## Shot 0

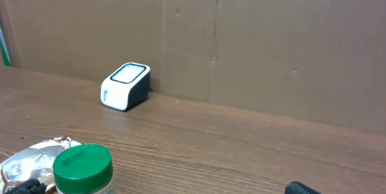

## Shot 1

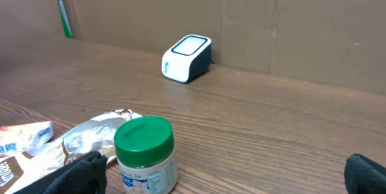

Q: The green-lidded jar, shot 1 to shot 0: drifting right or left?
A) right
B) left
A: B
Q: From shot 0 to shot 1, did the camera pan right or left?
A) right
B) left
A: B
